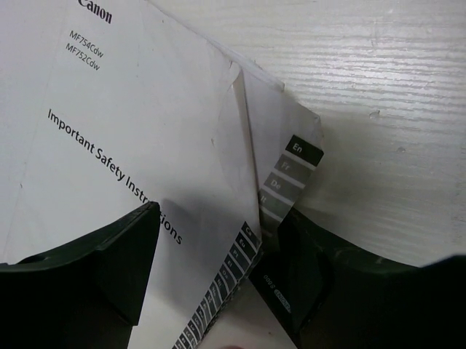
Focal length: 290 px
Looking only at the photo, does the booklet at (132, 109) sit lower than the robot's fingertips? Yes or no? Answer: no
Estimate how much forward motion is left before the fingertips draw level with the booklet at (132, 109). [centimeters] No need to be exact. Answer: 6 cm
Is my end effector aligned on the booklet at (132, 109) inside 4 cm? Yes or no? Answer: no
